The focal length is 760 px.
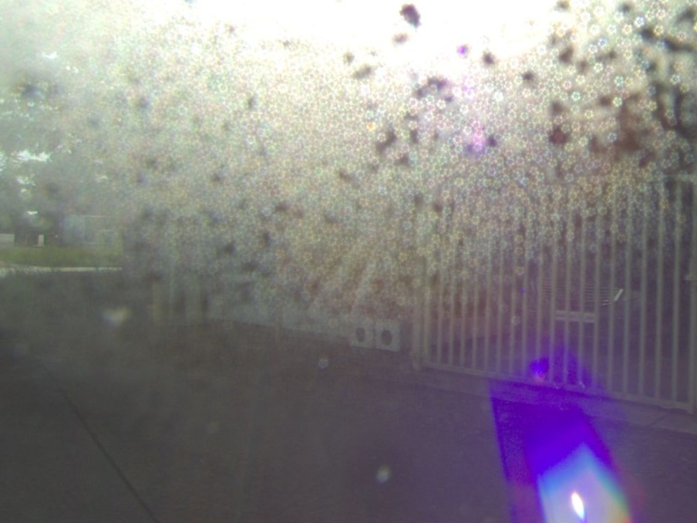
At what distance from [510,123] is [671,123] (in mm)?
5124

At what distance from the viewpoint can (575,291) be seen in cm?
629

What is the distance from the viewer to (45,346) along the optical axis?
31.3ft

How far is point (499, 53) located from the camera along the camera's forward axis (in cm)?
1508

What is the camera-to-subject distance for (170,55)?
35.9ft

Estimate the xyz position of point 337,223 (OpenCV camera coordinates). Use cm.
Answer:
(-16, -64, 1343)

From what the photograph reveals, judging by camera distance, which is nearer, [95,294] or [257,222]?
[95,294]

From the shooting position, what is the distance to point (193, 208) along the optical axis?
11.5m

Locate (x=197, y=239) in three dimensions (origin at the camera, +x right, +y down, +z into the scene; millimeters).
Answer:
(-2060, -317, 11321)

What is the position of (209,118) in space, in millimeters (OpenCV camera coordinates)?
(-1991, -2033, 11618)

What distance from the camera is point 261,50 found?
12.1m

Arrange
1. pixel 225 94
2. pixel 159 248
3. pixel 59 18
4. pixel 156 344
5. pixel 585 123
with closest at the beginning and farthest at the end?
pixel 156 344 < pixel 159 248 < pixel 225 94 < pixel 59 18 < pixel 585 123

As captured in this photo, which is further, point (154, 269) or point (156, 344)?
point (154, 269)

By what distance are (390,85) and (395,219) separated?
5.35 metres

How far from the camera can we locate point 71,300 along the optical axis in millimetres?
9983

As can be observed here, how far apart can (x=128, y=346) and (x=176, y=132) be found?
3105 millimetres

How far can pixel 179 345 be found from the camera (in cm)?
923

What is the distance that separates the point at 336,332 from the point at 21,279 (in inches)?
307

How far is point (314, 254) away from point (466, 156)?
8.03 feet

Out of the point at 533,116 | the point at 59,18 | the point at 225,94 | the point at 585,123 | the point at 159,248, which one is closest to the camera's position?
the point at 159,248

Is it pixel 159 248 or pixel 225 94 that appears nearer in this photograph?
pixel 159 248

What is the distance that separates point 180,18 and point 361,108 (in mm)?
4272

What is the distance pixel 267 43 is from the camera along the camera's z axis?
1222 centimetres
